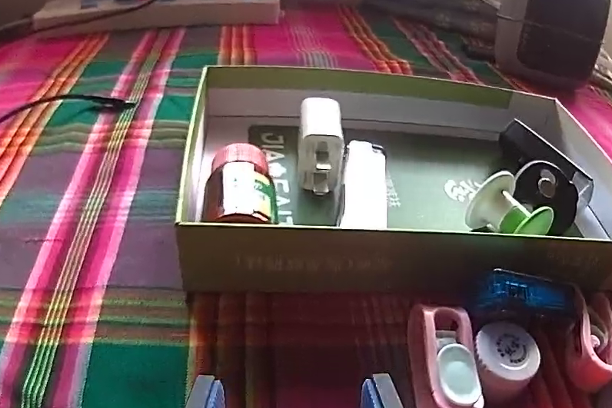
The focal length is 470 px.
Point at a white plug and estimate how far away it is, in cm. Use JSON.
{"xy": [318, 145], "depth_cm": 21.5}
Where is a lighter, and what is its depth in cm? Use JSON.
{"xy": [364, 181], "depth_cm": 22.7}
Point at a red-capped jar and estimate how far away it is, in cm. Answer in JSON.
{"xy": [239, 192], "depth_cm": 17.8}
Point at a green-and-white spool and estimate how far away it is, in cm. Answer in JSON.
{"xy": [508, 210], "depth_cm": 20.0}
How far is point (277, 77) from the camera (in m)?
0.266
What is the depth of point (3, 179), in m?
0.231
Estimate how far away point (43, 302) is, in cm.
17.6
